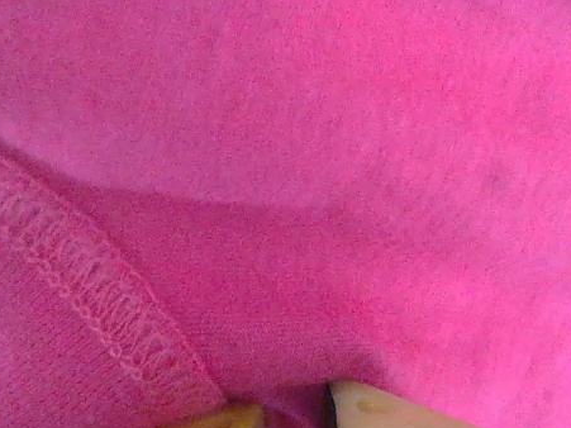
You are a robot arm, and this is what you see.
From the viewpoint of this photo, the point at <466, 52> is 0.09 m away.
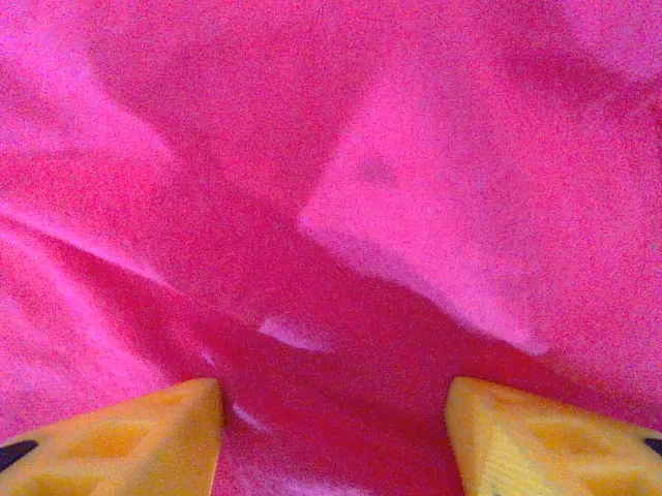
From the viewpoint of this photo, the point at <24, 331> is 0.10 m away.
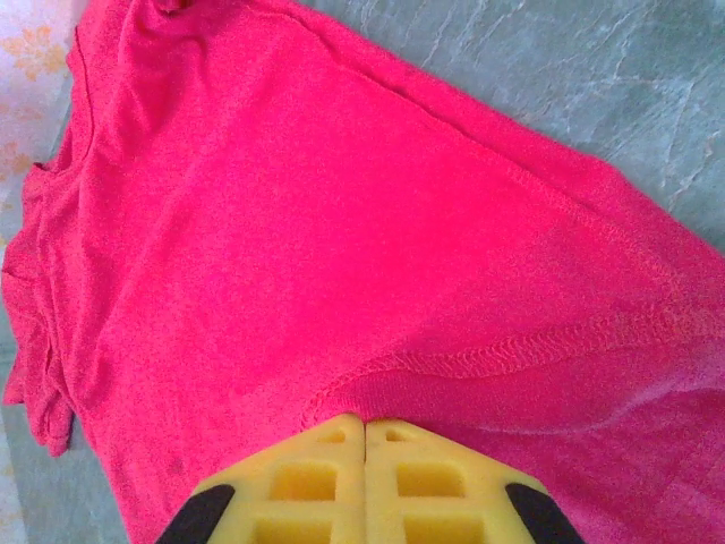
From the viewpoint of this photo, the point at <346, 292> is 0.24 m away.
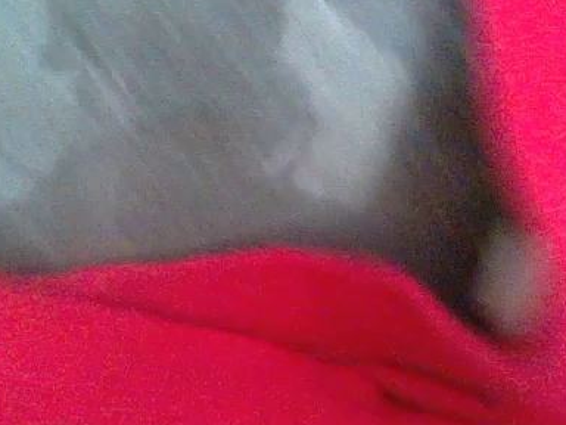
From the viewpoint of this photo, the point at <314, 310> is 0.08 m away.
